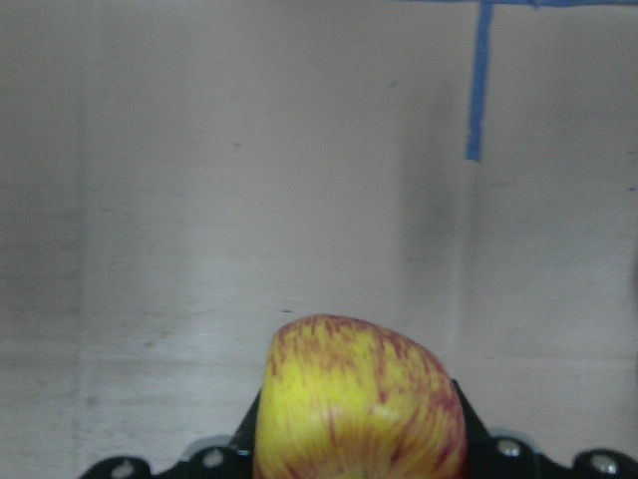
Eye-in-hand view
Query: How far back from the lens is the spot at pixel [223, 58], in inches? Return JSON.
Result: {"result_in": 11.5}
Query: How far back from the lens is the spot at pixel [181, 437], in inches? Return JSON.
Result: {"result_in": 12.2}
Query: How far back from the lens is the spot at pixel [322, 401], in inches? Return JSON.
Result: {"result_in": 4.3}
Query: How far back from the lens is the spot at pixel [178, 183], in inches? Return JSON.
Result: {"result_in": 11.7}
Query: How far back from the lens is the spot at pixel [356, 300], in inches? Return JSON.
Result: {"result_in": 12.1}
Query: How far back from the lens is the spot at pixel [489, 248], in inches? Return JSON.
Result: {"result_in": 12.1}
